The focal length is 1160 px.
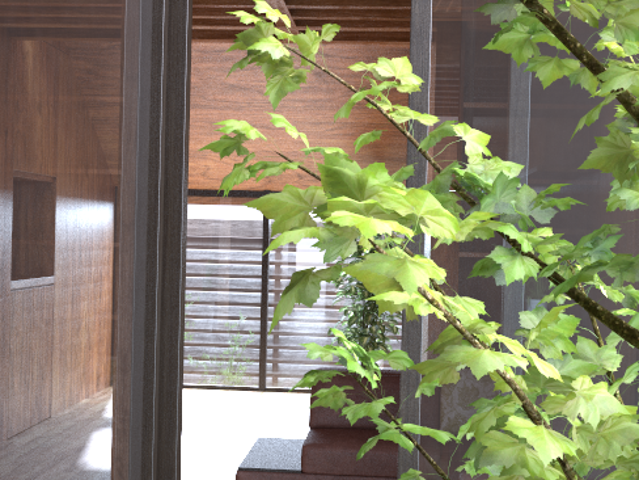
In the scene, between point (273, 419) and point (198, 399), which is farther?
point (198, 399)

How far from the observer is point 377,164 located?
3.45ft

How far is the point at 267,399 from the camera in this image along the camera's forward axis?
8575mm

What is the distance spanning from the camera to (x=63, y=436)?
197cm

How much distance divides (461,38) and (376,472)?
2885 mm

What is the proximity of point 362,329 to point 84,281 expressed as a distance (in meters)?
6.42

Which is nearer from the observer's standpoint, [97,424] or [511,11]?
[511,11]

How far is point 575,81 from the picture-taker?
174cm

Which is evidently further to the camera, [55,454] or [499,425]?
[55,454]

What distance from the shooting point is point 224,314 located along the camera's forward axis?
904 centimetres

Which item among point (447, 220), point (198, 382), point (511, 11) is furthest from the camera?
point (198, 382)

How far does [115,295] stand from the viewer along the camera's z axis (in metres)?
2.31

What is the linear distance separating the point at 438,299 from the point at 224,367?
26.0 ft

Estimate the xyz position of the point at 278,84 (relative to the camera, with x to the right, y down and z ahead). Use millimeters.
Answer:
(-75, -282, 2117)

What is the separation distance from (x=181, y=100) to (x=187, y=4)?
216 mm

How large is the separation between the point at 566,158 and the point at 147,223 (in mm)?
944

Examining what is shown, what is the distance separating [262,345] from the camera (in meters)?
8.98

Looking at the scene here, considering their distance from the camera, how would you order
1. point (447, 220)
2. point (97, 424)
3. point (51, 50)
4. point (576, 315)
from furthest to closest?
point (576, 315)
point (97, 424)
point (51, 50)
point (447, 220)

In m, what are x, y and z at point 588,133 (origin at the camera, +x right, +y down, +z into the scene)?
(0.60, -0.24, 2.59)

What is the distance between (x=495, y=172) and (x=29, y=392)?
80 centimetres

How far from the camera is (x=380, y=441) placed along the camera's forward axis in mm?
5186

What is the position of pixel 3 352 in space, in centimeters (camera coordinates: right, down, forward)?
(-45, 16, 165)

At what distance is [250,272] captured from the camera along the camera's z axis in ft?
29.6
